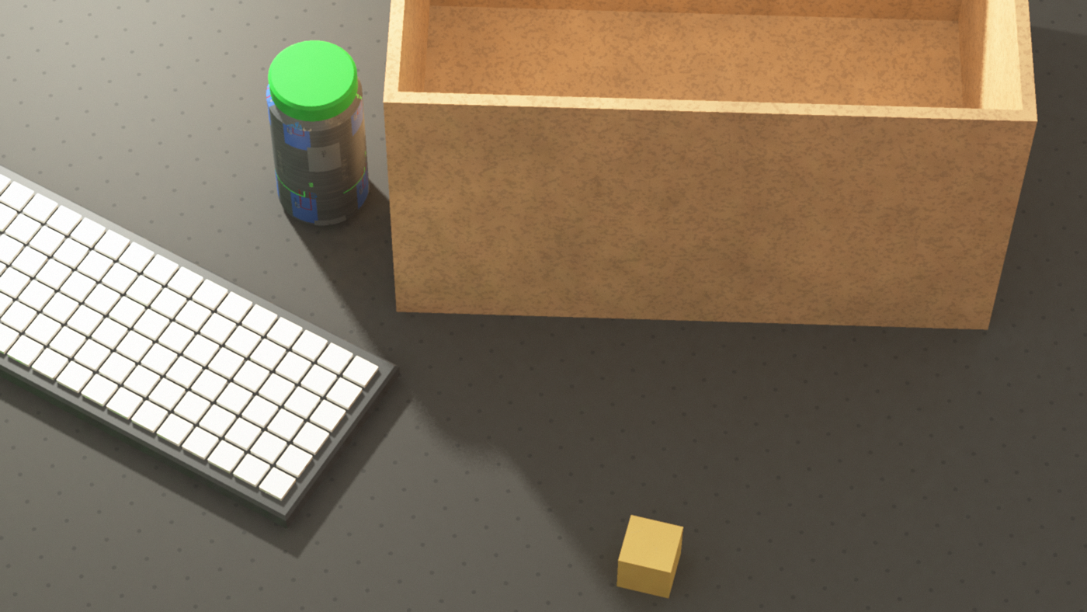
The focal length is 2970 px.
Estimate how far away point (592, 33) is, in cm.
203.5
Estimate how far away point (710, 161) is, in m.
1.764
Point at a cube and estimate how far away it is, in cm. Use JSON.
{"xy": [649, 556], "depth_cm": 177.5}
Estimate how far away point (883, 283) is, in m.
1.865
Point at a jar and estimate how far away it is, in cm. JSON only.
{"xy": [317, 133], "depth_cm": 185.7}
